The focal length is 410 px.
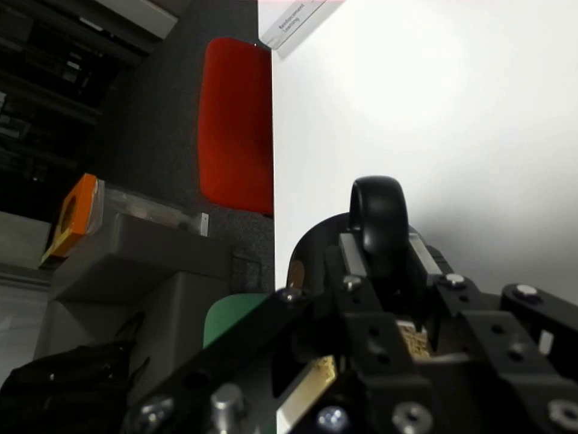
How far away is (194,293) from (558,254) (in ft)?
4.499

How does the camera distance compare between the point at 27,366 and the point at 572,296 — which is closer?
the point at 572,296

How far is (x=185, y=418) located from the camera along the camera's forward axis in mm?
80

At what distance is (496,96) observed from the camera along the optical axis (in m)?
0.378

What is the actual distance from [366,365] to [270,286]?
1.740m

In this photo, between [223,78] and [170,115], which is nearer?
[223,78]

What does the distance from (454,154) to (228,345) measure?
0.354 m

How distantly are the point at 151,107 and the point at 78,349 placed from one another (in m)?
2.729

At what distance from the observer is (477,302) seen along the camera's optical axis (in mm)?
115

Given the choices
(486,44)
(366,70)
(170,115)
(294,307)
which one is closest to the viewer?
(294,307)

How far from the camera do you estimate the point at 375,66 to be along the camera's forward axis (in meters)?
0.522

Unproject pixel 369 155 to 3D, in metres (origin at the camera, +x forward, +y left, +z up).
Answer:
(0.483, -0.096, 0.072)

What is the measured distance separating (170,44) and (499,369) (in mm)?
4394

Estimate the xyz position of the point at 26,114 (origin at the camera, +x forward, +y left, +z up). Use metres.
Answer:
(5.395, 3.372, 1.320)

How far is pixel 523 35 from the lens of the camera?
37.5 cm

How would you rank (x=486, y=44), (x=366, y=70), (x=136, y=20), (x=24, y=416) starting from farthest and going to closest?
(x=136, y=20) → (x=24, y=416) → (x=366, y=70) → (x=486, y=44)

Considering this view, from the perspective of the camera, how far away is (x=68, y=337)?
1.722 metres

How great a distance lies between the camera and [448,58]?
0.434m

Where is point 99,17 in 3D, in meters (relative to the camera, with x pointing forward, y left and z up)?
(4.160, 1.888, 1.990)

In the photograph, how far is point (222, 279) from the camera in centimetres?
164.3

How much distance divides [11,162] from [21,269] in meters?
4.380

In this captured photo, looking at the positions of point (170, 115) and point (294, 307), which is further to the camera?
point (170, 115)

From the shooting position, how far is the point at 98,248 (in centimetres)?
149.1
